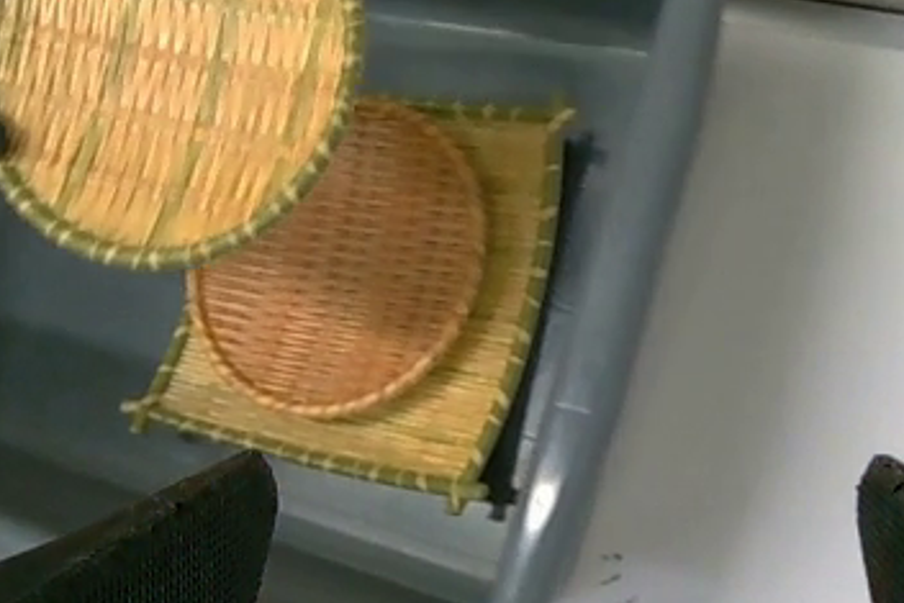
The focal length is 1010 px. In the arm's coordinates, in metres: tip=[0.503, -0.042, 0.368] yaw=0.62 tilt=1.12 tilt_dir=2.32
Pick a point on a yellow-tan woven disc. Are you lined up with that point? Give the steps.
Yellow-tan woven disc: at (165, 3)
Going straight down, the gripper lands at: (781, 548)
Error right in the picture ≈ -0.223 m
Error up in the picture ≈ 0.213 m
Picture right, in the arm's axes = (cos(yaw), sin(yaw)) = (cos(0.62), sin(0.62)) = (0.814, 0.581)
Picture up, in the arm's axes = (-sin(yaw), cos(yaw)) = (-0.581, 0.814)
Move = error right * picture right + error up * picture up = -0.223 * (0.814, 0.581) + 0.213 * (-0.581, 0.814) = (-0.305, 0.044) m
Target = tip + move = (0.503, -0.042) + (-0.305, 0.044) = (0.198, 0.002) m
Length of the move = sqrt((-0.305)^2 + 0.044^2) = 0.308 m
Lined up (within 0.02 m)? 0.308 >= 0.02, so no
